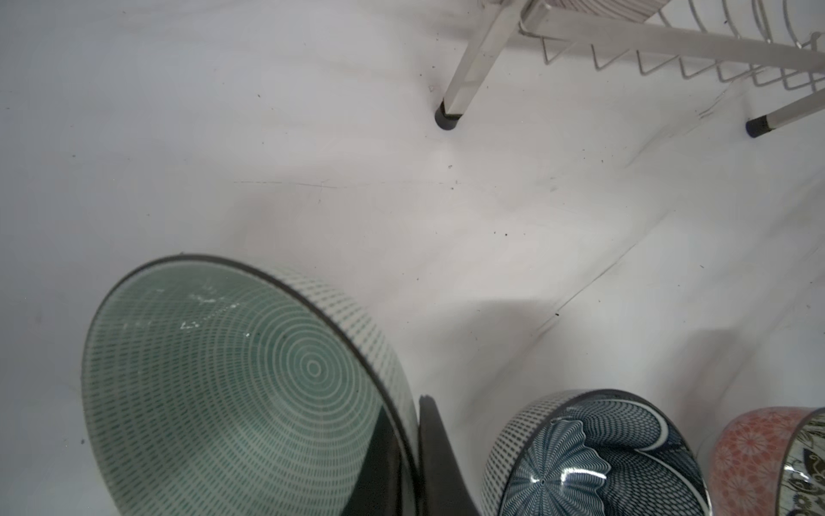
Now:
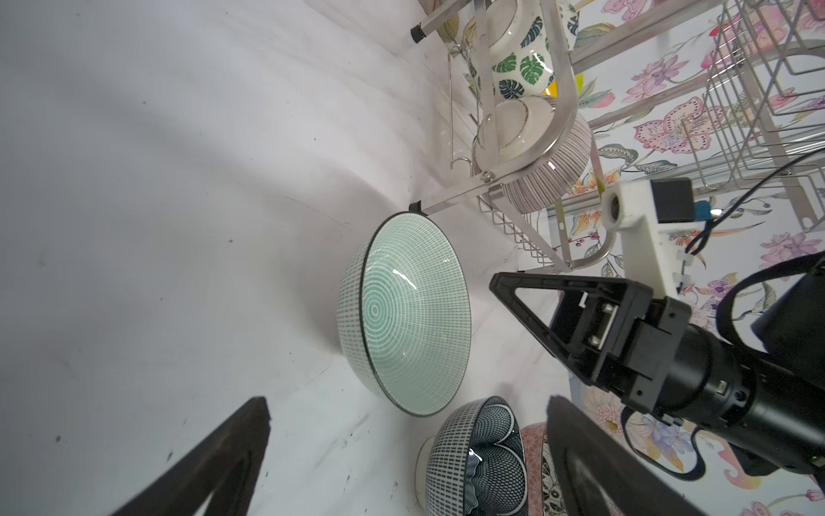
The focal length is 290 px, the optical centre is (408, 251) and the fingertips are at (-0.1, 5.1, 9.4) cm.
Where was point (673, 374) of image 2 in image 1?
out of view
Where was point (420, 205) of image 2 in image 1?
[444, 107]
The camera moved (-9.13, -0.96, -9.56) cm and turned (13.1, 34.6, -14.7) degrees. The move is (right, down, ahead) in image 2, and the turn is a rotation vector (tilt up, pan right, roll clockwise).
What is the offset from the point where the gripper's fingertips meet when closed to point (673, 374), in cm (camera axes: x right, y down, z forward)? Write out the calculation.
Same point in image 1: out of view, so can't triangulate
Estimated depth ≈ 18.3 cm
Right of the camera ≈ 16.8 cm
Down from the camera ≈ 7.3 cm
Offset = (right, down, depth) - fingertips = (16.8, 7.3, 18.3) - (-0.1, 5.1, 9.4) = (16.9, 2.2, 8.9) cm
Between the fingers? no
